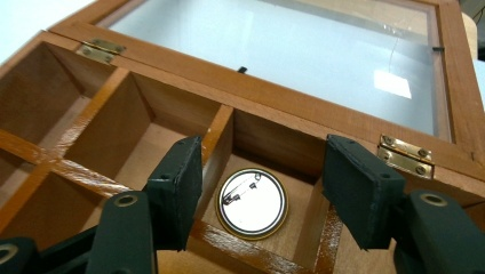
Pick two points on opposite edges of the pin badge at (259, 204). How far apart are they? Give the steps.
Actual size ≈ 4.1 cm
Edge pixels: (217, 204), (286, 204)
Apparent size = 286 − 217 = 69 px
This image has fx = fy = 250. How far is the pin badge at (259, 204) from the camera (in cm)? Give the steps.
Depth = focal length × actual size ÷ apparent size = 250 × 4.1 ÷ 69 = 14.9 cm
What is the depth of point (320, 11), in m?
0.23
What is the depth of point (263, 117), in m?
0.12
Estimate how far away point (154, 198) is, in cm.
6.6
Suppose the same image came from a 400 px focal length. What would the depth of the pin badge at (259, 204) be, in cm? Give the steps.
Depth = focal length × actual size ÷ apparent size = 400 × 4.1 ÷ 69 = 23.8 cm
